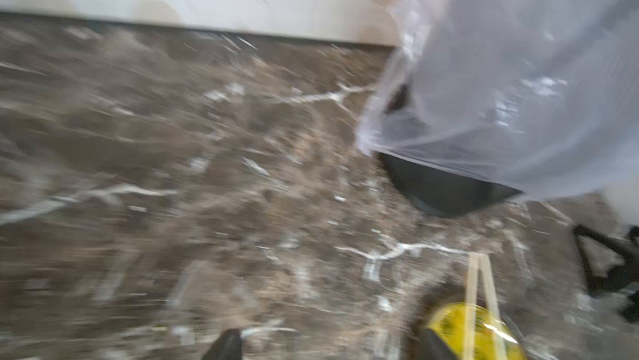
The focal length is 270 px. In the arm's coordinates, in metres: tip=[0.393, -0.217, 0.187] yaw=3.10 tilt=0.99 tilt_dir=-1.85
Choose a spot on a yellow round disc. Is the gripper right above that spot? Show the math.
Yellow round disc: at (446, 323)
Going straight down, the gripper lands at: (263, 343)
Offset right in the picture ~ 0.197 m
Offset up in the picture ~ 0.016 m
Picture right, in the arm's axes = (cos(yaw), sin(yaw)) = (cos(3.10), sin(3.10)) = (-0.999, 0.042)
Picture up, in the arm's axes = (-sin(yaw), cos(yaw)) = (-0.042, -0.999)
Move = offset right * picture right + offset up * picture up = 0.197 * (-0.999, 0.042) + 0.016 * (-0.042, -0.999) = (-0.197, -0.008) m
New position = tip + move = (0.393, -0.217) + (-0.197, -0.008) = (0.196, -0.225) m
Distance to move = sqrt((-0.197)**2 + (-0.008)**2) = 0.197 m
Lined up (within 0.02 m)? 0.197 >= 0.02, so no
